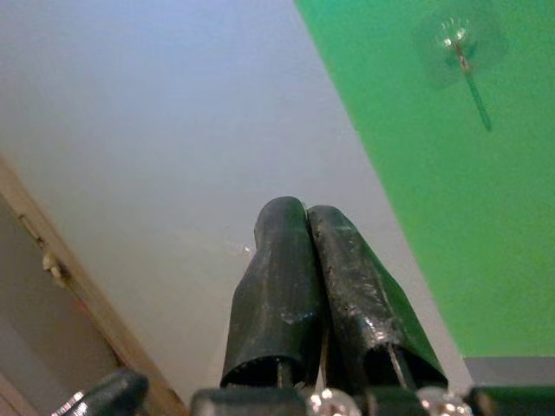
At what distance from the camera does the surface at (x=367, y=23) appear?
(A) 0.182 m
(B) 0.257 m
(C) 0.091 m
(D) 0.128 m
B
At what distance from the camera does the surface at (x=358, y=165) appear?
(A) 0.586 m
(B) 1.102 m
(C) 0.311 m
C
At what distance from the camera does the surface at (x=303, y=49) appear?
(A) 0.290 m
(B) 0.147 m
A
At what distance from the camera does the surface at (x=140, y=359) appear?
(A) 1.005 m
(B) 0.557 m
A
